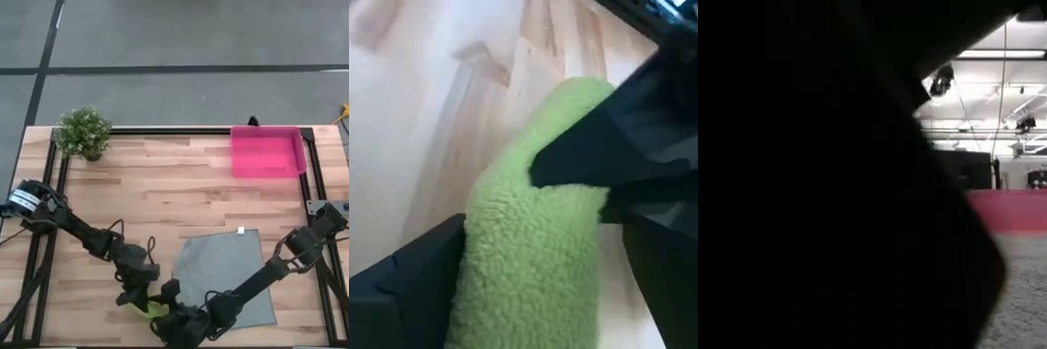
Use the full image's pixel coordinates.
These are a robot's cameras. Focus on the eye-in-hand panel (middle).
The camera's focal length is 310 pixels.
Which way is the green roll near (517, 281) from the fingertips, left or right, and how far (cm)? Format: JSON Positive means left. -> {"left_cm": 1.2}
